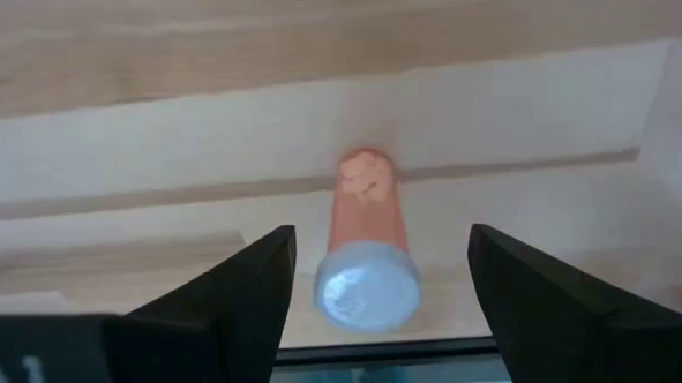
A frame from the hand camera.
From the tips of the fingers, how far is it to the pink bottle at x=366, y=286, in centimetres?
About 2.1 cm.

